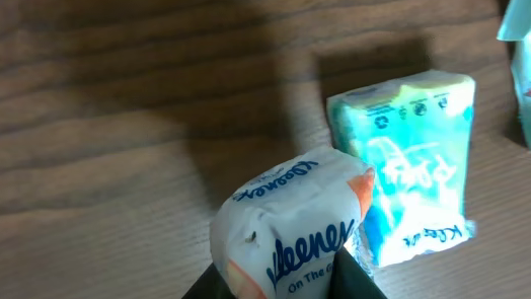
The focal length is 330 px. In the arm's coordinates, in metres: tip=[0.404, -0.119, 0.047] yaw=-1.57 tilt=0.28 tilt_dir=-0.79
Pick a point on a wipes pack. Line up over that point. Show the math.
Wipes pack: pixel (288, 220)
Where the gripper would land: (276, 261)
Offset right in the picture ≈ -0.002 m
Offset up in the picture ≈ 0.022 m
Picture right, in the arm's axes = (cos(yaw), sin(yaw)) = (cos(-1.57), sin(-1.57)) = (0.001, -1.000)
Picture up, in the arm's axes = (-sin(yaw), cos(yaw)) = (1.000, 0.001)
Move = offset right × picture right + offset up × picture up = -0.002 × (0.001, -1.000) + 0.022 × (1.000, 0.001) = (0.022, 0.002) m
New position = tip + move = (0.404, -0.119) + (0.022, 0.002) = (0.426, -0.117) m
Distance to move = √(0.022² + 0.002²) = 0.022 m
Lined up already (within 0.02 m)? 0.022 ≥ 0.02, so no
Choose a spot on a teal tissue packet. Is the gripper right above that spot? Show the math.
Teal tissue packet: pixel (400, 120)
Where the gripper would land: (276, 261)
Offset right in the picture ≈ 0.049 m
Offset up in the picture ≈ 0.036 m
Picture right, in the arm's axes = (cos(yaw), sin(yaw)) = (cos(-1.57), sin(-1.57)) = (0.001, -1.000)
Picture up, in the arm's axes = (-sin(yaw), cos(yaw)) = (1.000, 0.001)
Move = offset right × picture right + offset up × picture up = 0.049 × (0.001, -1.000) + 0.036 × (1.000, 0.001) = (0.036, -0.049) m
New position = tip + move = (0.404, -0.119) + (0.036, -0.049) = (0.440, -0.168) m
Distance to move = √(0.036² + (-0.049)²) = 0.061 m
Lined up (within 0.02 m)? 0.061 ≥ 0.02, so no
